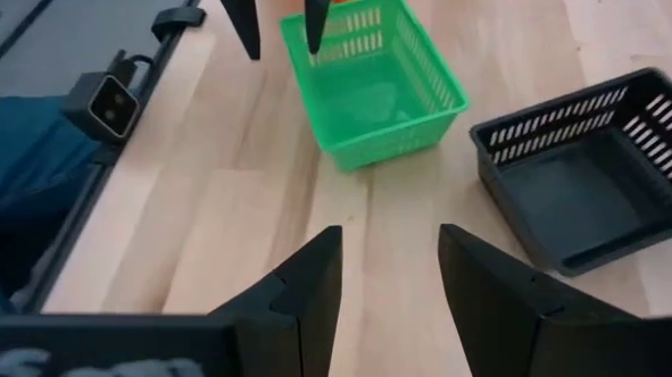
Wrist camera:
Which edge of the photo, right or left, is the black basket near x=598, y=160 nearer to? Right.
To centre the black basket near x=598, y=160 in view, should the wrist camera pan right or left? Right.
